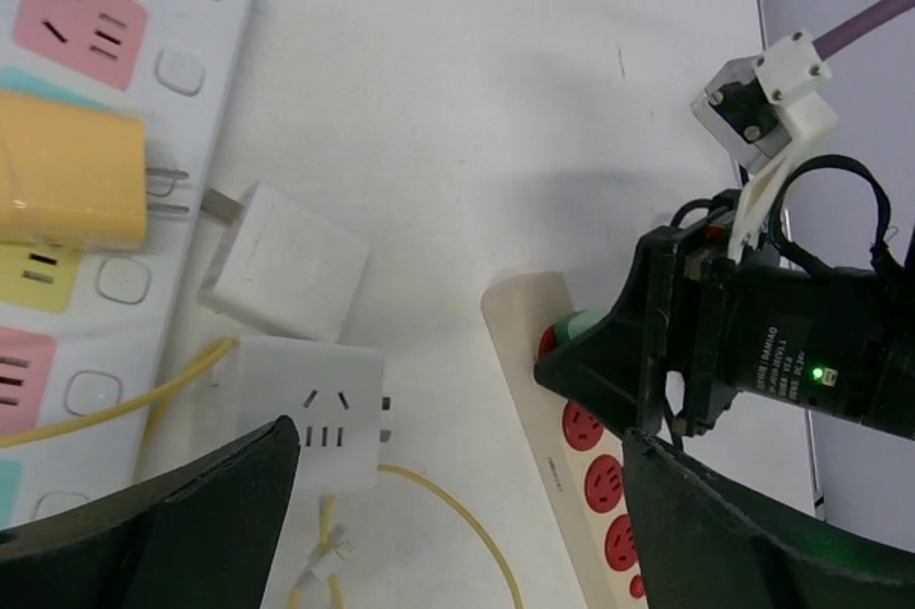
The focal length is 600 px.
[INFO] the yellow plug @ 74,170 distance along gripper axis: 7.7 cm
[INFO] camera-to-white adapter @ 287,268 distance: 24.8 cm
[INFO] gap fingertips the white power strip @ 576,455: 22.4 cm
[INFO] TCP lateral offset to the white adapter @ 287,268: 7.7 cm left
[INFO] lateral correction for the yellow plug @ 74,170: 11.9 cm left
